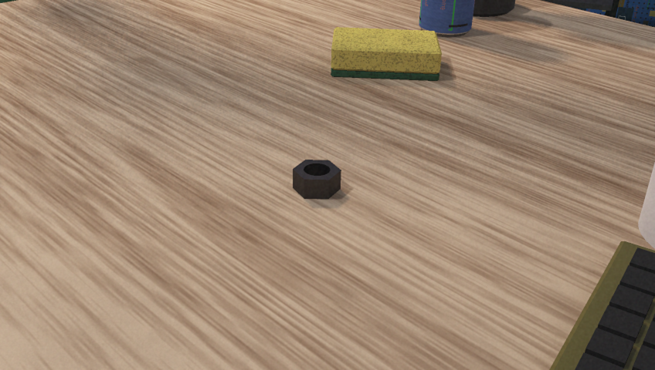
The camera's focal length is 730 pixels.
**Question:** Depth of the surface at column 433, row 118 from the viewer?
**Answer:** 55.2 centimetres

**Question:** What's the spatial distance between the surface at column 636, row 288 and the nut at column 317, row 179?
**Answer:** 18.4 centimetres

**Question:** How far is the nut at column 317, row 179 from me, looking through this camera?
**Answer:** 43.5 centimetres

